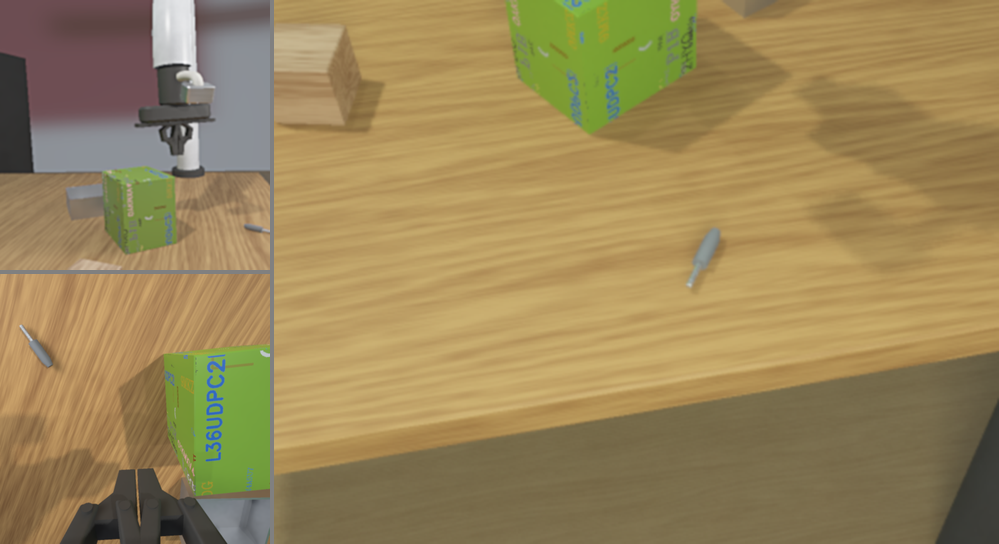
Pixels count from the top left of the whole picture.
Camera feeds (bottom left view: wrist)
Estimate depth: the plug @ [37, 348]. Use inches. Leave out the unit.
7.1

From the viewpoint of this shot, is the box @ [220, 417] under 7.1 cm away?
No

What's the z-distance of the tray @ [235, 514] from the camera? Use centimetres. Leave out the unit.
25.9

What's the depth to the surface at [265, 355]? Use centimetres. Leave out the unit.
9.9

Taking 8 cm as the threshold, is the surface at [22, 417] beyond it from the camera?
Yes

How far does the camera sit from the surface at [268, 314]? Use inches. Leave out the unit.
7.2

